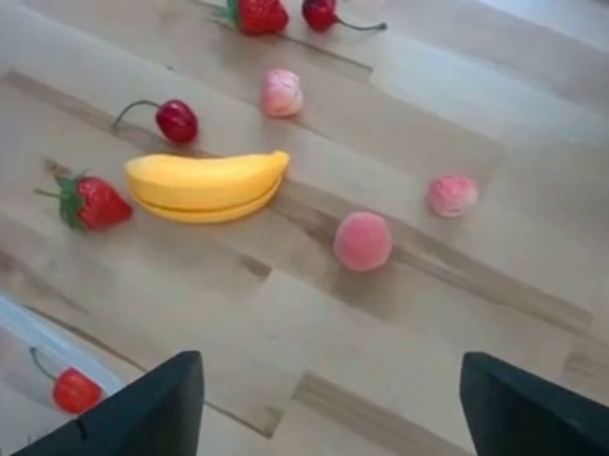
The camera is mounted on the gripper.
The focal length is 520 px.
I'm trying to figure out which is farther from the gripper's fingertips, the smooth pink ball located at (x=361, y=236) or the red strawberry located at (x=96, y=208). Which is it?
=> red strawberry
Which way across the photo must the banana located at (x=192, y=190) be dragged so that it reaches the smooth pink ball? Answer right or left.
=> right
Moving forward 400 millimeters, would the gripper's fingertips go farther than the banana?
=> Yes.
